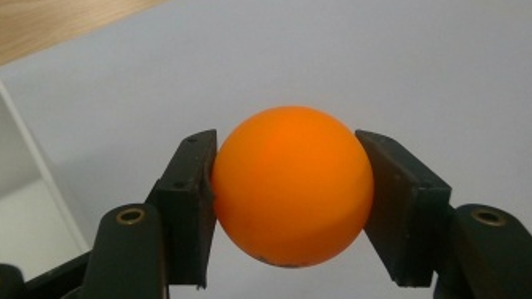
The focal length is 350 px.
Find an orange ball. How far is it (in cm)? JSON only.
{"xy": [293, 182], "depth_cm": 8.1}
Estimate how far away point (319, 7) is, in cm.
34.1
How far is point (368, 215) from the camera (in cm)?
9.1
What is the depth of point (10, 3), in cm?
32.2
